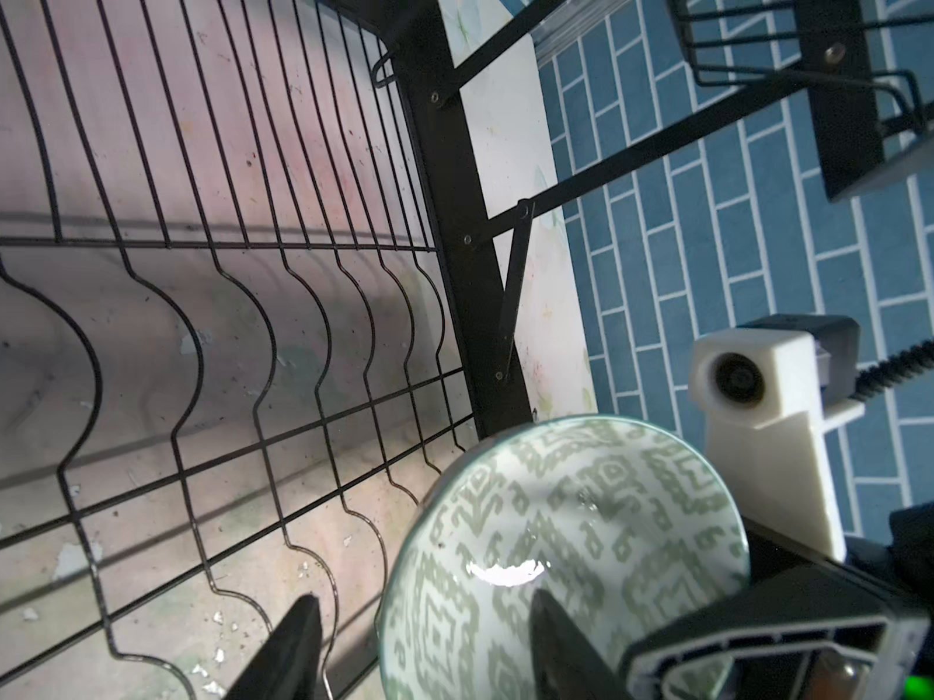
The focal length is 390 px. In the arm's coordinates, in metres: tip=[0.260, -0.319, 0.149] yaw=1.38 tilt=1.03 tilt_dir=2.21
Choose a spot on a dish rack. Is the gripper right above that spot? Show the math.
Dish rack: at (185, 336)
Going straight down, the gripper lands at: (378, 599)
Error right in the picture ≈ -0.016 m
Error up in the picture ≈ 0.091 m
Picture right, in the arm's axes = (cos(yaw), sin(yaw)) = (cos(1.38), sin(1.38)) = (0.190, 0.982)
Picture up, in the arm's axes = (-sin(yaw), cos(yaw)) = (-0.982, 0.190)
Move = error right × picture right + error up × picture up = -0.016 × (0.190, 0.982) + 0.091 × (-0.982, 0.190) = (-0.092, 0.002) m
Goal = tip + move = (0.260, -0.319) + (-0.092, 0.002) = (0.168, -0.317) m
Distance to move = √((-0.092)² + 0.002²) = 0.092 m
Lined up (within 0.02 m)? 0.092 ≥ 0.02, so no
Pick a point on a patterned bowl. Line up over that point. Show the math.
Patterned bowl: at (582, 506)
Going straight down, the gripper lands at: (378, 599)
Error right in the picture ≈ 0.056 m
Error up in the picture ≈ 0.020 m
Picture right, in the arm's axes = (cos(yaw), sin(yaw)) = (cos(1.38), sin(1.38)) = (0.190, 0.982)
Picture up, in the arm's axes = (-sin(yaw), cos(yaw)) = (-0.982, 0.190)
Move = error right × picture right + error up × picture up = 0.056 × (0.190, 0.982) + 0.020 × (-0.982, 0.190) = (-0.009, 0.059) m
Goal = tip + move = (0.260, -0.319) + (-0.009, 0.059) = (0.251, -0.260) m
Distance to move = √((-0.009)² + 0.059²) = 0.060 m
Lined up to begin with (within 0.02 m)? 0.060 ≥ 0.02, so no
